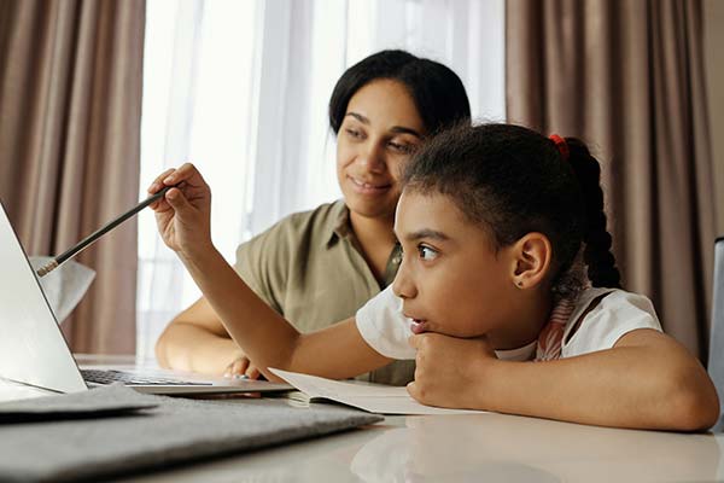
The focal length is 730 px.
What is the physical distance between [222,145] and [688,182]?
5.80ft

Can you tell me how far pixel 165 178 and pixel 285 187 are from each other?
1497 millimetres

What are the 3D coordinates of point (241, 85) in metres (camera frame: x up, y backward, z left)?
(0.51, -2.37, 0.39)

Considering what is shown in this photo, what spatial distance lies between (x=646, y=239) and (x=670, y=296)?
24cm

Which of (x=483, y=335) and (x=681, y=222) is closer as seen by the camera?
(x=483, y=335)

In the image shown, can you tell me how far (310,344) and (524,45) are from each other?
1.95m

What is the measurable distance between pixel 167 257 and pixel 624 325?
168cm

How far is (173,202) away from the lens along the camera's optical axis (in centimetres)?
95

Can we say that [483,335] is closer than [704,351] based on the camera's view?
Yes

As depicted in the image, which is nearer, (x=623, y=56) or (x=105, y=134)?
(x=105, y=134)

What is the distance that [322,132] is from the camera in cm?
249

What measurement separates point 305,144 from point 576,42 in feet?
3.75

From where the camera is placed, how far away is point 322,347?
1083 millimetres

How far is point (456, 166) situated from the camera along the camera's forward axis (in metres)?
0.93

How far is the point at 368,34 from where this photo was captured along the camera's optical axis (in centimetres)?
258

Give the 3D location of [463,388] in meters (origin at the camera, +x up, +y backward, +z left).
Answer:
(-0.15, -0.72, -0.10)

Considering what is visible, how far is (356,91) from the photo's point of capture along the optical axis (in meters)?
1.52

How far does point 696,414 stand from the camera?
0.61m

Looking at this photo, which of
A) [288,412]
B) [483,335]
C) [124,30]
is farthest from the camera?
[124,30]

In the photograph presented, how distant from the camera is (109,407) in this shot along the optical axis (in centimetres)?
38

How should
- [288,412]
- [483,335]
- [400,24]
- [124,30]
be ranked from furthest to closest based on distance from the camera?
[400,24] → [124,30] → [483,335] → [288,412]

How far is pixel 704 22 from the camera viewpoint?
2.96 meters

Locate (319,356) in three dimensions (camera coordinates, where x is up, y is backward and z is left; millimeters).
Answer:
(-171, -1078, 64)
